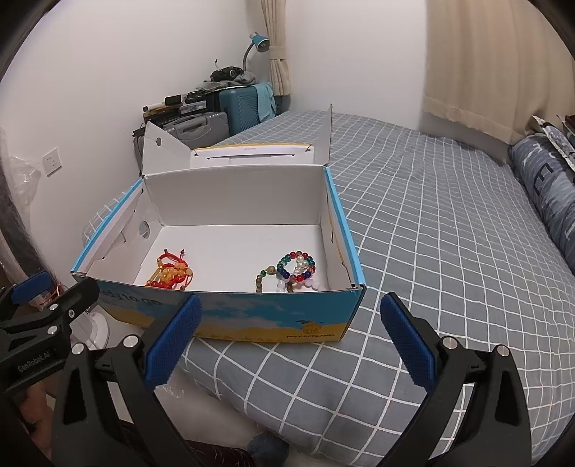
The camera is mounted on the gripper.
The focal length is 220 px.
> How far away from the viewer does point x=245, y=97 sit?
100.1 centimetres.
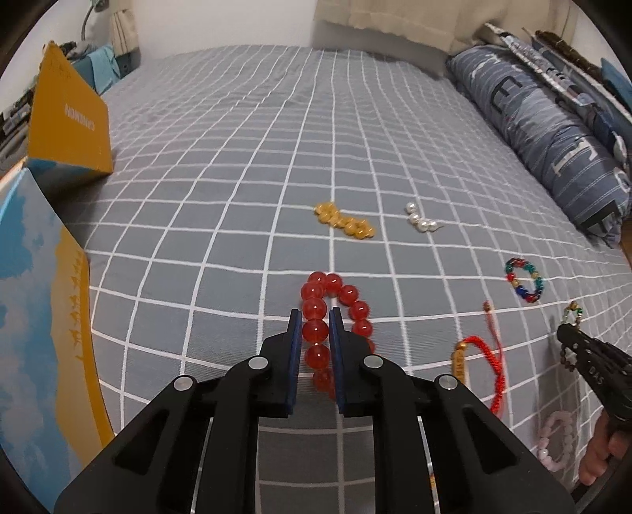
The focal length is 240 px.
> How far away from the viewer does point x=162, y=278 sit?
16.2 centimetres.
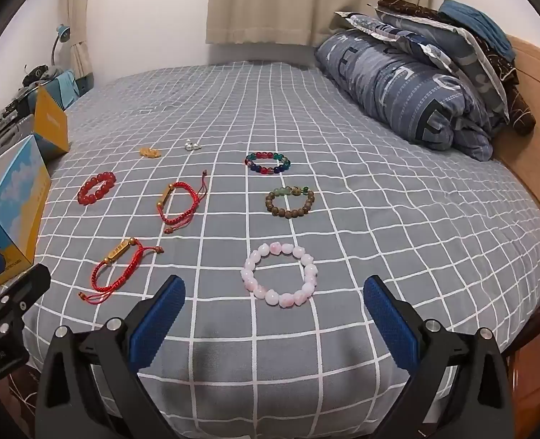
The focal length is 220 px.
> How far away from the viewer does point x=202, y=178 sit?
29.7 centimetres.
